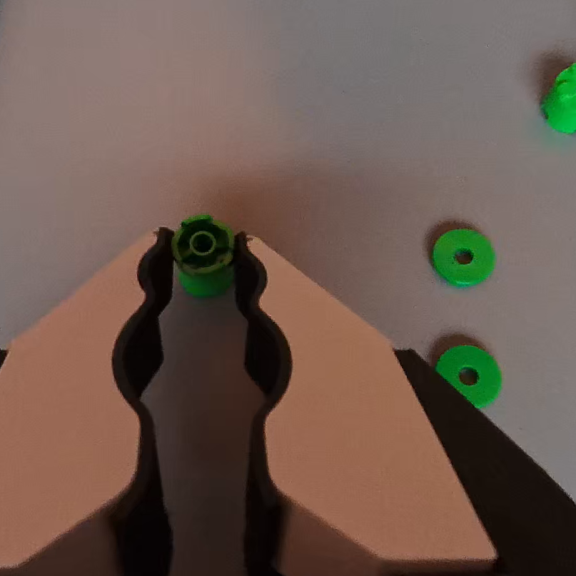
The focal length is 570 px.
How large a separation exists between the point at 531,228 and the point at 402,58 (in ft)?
0.216

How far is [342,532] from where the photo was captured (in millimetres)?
68

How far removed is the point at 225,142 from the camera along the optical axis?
0.178m

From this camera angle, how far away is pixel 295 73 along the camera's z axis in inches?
7.28

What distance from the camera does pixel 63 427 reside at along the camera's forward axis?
7.7 cm

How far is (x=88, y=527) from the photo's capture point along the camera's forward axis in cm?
6.5

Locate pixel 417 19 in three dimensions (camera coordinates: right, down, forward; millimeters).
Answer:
(39, -85, 190)

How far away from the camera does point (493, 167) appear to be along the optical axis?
0.571 ft

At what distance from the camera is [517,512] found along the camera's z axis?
2.89 inches

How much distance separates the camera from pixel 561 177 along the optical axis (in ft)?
0.566

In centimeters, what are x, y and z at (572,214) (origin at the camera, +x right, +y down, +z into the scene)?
(7.6, -2.0, 16.9)

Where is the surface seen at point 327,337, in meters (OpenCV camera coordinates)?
(0.006, 0.008, 0.100)

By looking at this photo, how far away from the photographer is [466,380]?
6.15 inches
